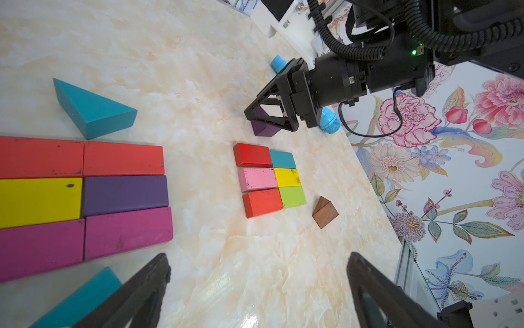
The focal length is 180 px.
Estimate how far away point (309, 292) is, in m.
0.263
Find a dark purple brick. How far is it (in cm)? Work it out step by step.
Position in the image: (112, 194)
Opposite edges: (123, 176), (125, 211)
Apparent span = √((125 − 123)² + (211 − 176)²) = 35 px
Real span ≈ 2.9 cm
Distance = focal length × real span / apparent span = 180 × 2.9 / 35 = 14.9 cm
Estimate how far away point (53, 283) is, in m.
0.125
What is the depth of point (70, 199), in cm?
13.5
